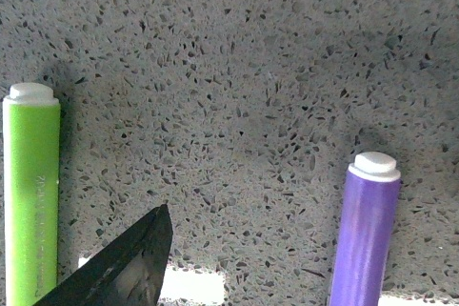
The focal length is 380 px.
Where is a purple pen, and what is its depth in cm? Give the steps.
Location: (362, 267)
Edges: (336, 254), (386, 261)
Span in pixels = √((386 - 336)² + (261 - 254)²) = 50 px
Actual span ≈ 1.5 cm
Depth = focal length · actual span / span in pixels = 380 · 1.5 / 50 = 11.4 cm
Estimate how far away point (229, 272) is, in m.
0.131
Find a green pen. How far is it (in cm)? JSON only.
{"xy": [30, 209], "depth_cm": 12.7}
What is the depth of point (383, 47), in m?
0.111
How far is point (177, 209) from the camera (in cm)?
12.9
